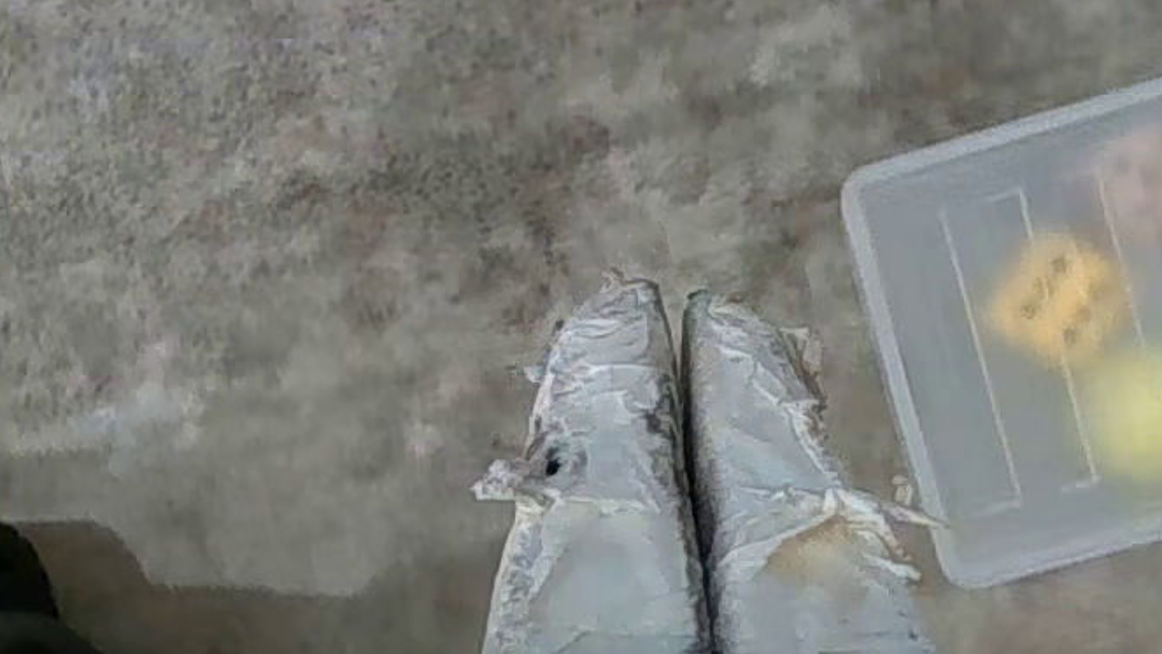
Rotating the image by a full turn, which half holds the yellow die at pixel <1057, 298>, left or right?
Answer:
Right
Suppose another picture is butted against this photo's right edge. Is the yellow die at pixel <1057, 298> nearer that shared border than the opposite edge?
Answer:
Yes
